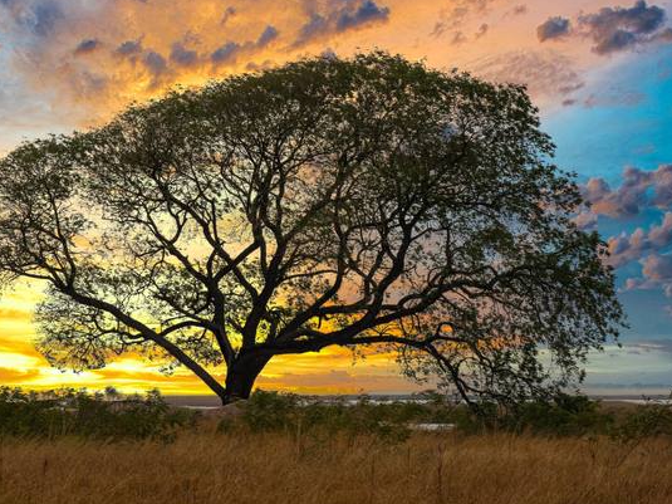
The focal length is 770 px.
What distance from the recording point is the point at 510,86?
24980 millimetres

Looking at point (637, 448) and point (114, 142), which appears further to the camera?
point (114, 142)

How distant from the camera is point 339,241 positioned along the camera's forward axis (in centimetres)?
2513

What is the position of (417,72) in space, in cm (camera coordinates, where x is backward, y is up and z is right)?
(-2431, 562, 254)

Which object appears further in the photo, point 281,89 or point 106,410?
point 281,89

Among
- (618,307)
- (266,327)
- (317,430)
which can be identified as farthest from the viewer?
(266,327)

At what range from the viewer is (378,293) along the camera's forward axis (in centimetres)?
2516

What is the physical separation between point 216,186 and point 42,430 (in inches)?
521

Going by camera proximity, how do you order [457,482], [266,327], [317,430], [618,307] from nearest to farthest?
[457,482]
[317,430]
[618,307]
[266,327]

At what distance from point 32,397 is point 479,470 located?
10.1 m

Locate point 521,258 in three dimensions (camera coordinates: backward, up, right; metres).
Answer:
(-23.81, -0.19, 5.62)

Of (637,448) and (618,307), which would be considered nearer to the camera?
(637,448)

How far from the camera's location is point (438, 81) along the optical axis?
2451cm

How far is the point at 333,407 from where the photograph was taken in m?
17.6

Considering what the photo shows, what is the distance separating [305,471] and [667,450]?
9.40m

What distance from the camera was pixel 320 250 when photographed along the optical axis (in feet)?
84.1

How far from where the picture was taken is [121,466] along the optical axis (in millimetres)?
10535

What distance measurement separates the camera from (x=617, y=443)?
16.9 metres

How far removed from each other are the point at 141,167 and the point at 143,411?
510 inches

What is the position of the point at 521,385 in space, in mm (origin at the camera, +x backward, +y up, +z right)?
(-23798, -4039, 5617)

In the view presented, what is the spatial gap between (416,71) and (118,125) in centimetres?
1047

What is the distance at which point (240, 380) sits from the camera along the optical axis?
27.4m

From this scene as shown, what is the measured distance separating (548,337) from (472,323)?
88.8 inches
